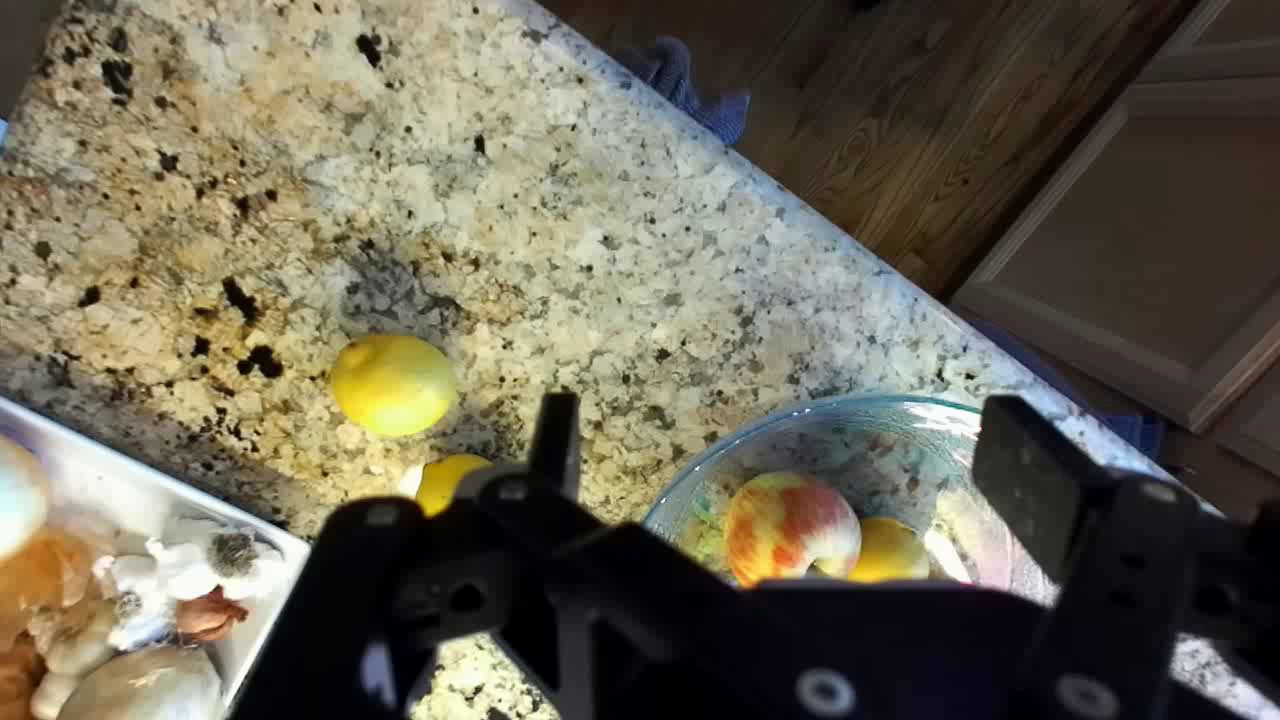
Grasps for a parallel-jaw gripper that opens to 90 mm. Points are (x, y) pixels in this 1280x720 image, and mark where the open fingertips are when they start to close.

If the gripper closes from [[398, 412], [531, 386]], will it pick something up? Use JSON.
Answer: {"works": false, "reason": "finger_hits_object"}

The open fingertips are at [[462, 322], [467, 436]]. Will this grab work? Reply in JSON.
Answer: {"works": false, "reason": "slips"}

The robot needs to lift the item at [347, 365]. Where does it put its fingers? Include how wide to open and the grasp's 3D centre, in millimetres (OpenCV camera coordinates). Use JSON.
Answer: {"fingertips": [[334, 331], [457, 423]], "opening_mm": 89, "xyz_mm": [-147, 10, 438]}

